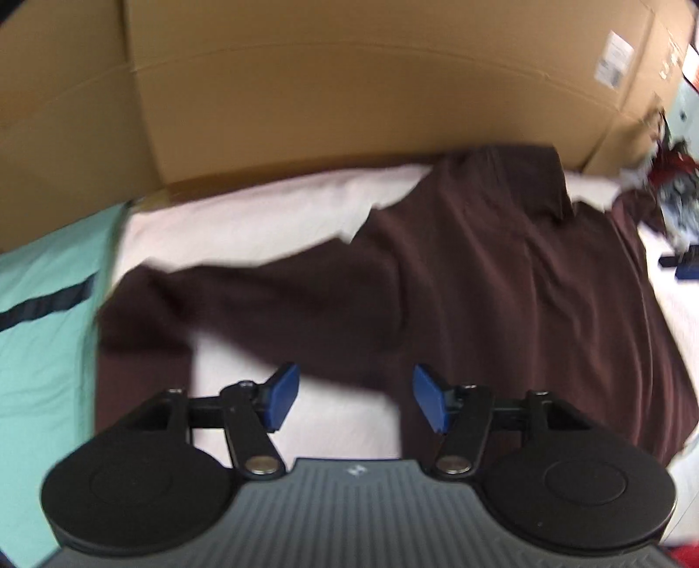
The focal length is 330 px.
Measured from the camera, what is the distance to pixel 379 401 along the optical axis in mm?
172

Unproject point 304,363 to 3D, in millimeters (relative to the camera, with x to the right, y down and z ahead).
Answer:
(-29, 42, 182)

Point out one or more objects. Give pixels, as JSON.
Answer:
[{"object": "teal cloth", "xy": [44, 315]}, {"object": "dark brown long-sleeved shirt", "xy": [503, 289]}]

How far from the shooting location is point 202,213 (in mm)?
249

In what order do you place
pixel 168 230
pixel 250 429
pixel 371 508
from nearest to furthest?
1. pixel 371 508
2. pixel 250 429
3. pixel 168 230

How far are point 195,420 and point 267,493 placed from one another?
0.145 feet

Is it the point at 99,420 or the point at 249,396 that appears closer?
the point at 249,396

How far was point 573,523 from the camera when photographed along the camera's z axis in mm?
35

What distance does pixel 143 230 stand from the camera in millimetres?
240

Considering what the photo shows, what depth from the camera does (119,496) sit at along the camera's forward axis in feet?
0.130

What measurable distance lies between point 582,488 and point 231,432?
0.264ft

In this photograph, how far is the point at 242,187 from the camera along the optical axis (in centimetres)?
27.3

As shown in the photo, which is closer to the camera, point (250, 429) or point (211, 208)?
point (250, 429)

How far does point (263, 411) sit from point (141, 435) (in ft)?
0.122

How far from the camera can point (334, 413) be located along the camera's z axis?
171 millimetres

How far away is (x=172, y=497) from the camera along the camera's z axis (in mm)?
44

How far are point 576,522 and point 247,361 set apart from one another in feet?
0.587

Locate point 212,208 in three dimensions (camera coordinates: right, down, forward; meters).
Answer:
(-0.122, -0.070, 0.252)
